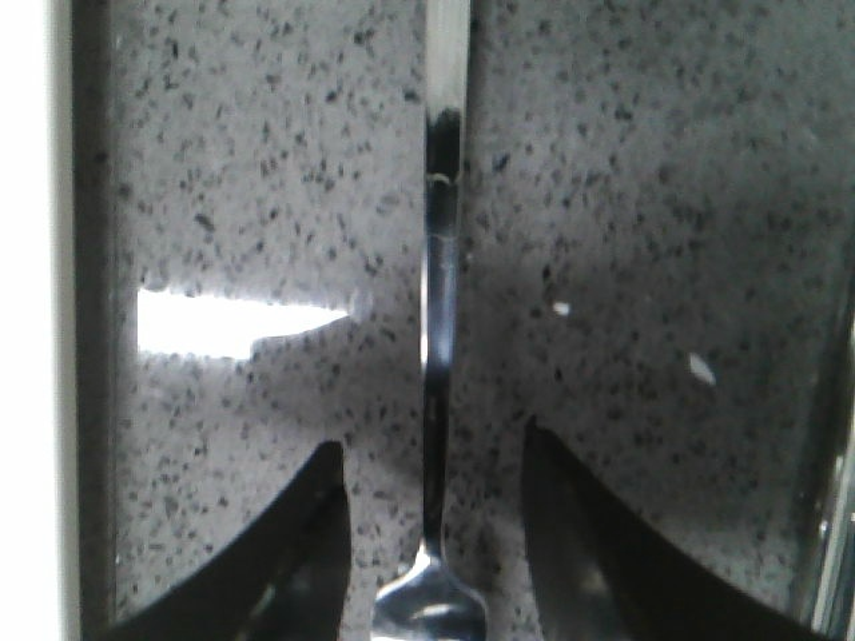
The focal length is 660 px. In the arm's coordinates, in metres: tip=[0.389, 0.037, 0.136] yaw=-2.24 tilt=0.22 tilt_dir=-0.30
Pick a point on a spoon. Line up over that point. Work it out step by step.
Spoon: at (425, 606)
Going straight down, the gripper lands at: (447, 440)
Error right in the image ≈ -0.006 m
Error up in the image ≈ -0.036 m
Image right, in the arm's axes = (cos(yaw), sin(yaw)) = (cos(-2.24), sin(-2.24)) = (-0.620, -0.784)
Image up, in the arm's axes = (-sin(yaw), cos(yaw)) = (0.784, -0.620)
Move = error right × image right + error up × image up = -0.006 × (-0.620, -0.784) + (-0.036) × (0.784, -0.620) = (-0.025, 0.027) m
New position = tip + move = (0.389, 0.037) + (-0.025, 0.027) = (0.364, 0.064) m
Length of the move = √((-0.025)² + 0.027²) = 0.037 m
Already lined up (within 0.02 m)? 0.037 ≥ 0.02, so no
